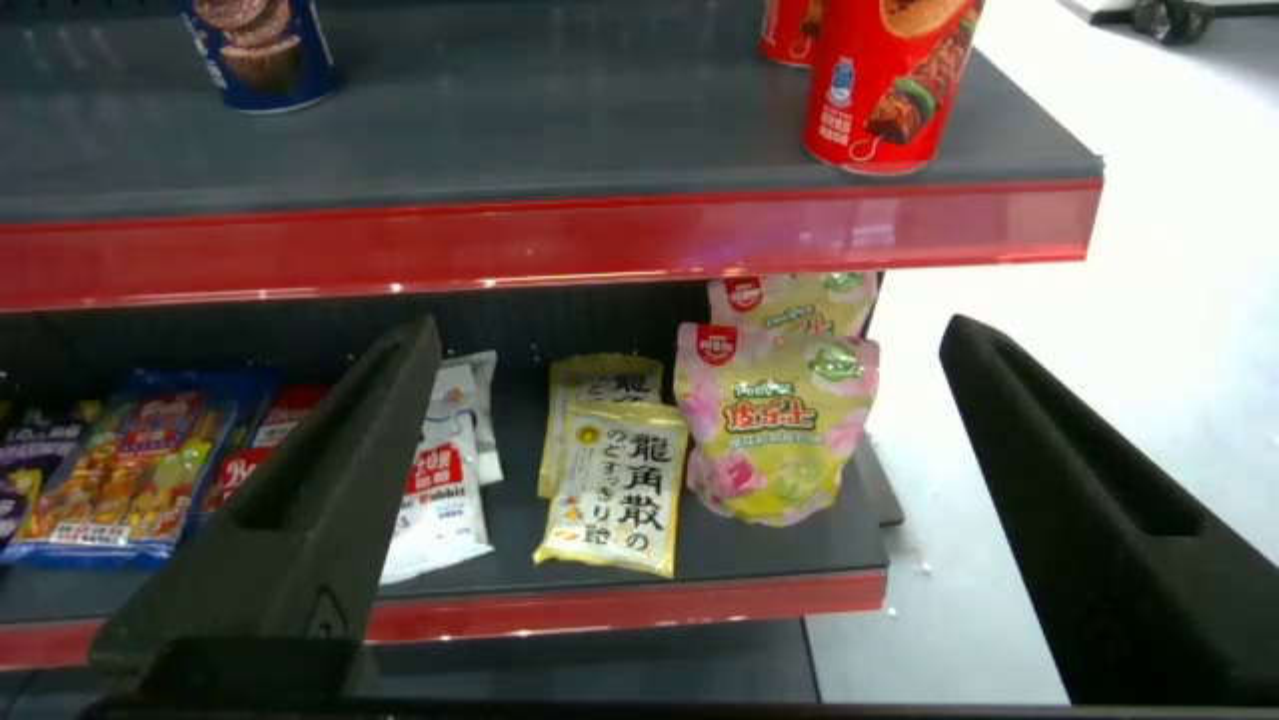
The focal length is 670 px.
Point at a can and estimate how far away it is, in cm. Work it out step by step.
Position in the image: (894, 47)
Edge pixels: (814, 66), (953, 93)
Apparent size = √((953 − 814)² + (93 − 66)²) = 142 px
Physical size ≈ 6.1 cm
Distance from the camera = focal length × physical size / apparent size = 670 × 6.1 / 142 = 28.8 cm
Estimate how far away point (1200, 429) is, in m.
1.533
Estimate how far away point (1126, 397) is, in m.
1.597
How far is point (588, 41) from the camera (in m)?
0.461
